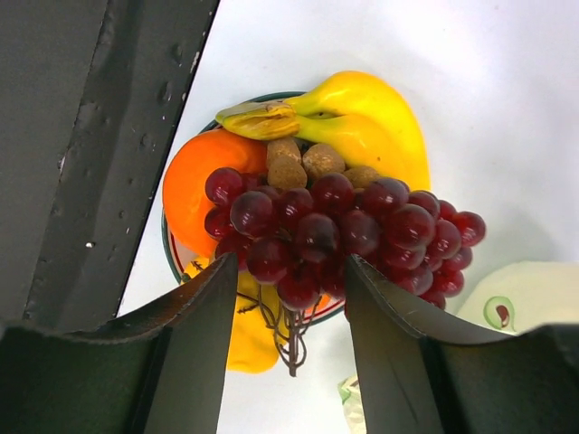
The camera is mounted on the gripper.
remaining end effector advance to the plate near <177, 253>: 6.2 cm
sideways alignment to the plate near <177, 253>: 8.0 cm left
